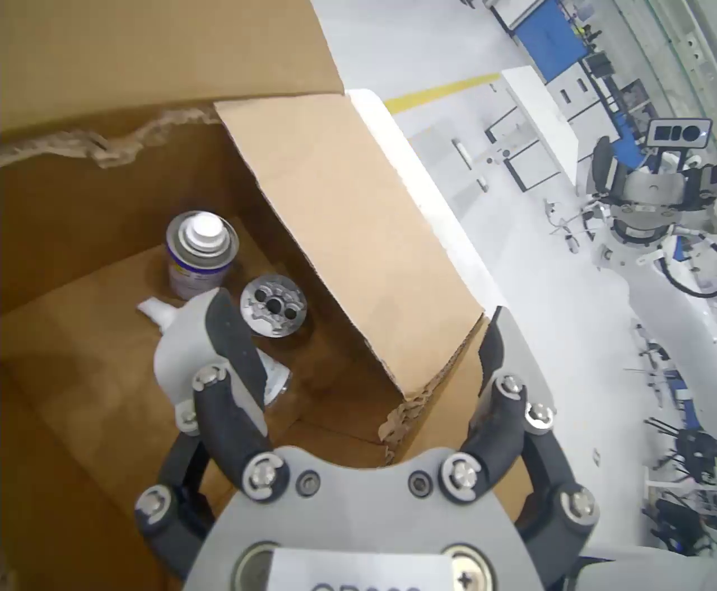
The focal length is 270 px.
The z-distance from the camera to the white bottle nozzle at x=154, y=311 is 20.1 cm.
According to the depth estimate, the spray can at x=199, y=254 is 17.1 cm from the camera.
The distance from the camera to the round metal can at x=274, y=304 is 23.6 cm.
